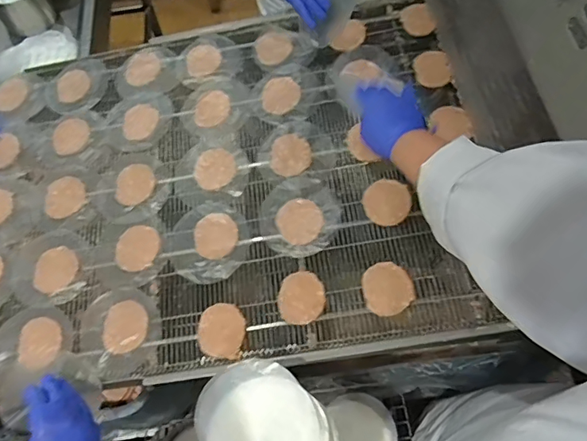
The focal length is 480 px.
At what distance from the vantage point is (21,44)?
1247 mm

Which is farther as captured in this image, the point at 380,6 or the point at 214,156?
the point at 380,6

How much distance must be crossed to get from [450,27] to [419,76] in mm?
105

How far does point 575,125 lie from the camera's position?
45.8cm

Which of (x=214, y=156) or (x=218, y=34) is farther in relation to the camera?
(x=218, y=34)

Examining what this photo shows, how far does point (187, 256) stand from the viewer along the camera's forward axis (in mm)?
712

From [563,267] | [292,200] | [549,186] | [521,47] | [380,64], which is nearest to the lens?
[563,267]

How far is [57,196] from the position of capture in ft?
2.600

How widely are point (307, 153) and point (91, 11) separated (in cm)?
90.1

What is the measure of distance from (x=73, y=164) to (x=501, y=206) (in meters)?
0.685

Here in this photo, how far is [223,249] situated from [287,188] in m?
0.133

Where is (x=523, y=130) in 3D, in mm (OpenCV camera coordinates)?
(254, -99, 527)

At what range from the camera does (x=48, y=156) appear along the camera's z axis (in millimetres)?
832

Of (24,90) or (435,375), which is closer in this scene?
(435,375)

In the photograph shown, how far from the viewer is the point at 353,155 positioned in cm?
73.9

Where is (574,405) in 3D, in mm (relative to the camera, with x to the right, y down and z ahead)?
(136, 89, 230)

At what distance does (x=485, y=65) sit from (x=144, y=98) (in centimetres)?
56.1

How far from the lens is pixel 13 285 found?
2.401 feet

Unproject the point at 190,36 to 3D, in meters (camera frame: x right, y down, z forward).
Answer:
(-0.193, -0.345, 0.907)

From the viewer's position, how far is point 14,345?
68.9 cm

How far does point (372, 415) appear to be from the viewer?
2.504ft

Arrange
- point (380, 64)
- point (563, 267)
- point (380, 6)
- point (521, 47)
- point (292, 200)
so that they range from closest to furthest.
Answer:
point (563, 267) < point (521, 47) < point (292, 200) < point (380, 64) < point (380, 6)

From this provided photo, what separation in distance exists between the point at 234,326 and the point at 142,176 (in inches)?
11.82
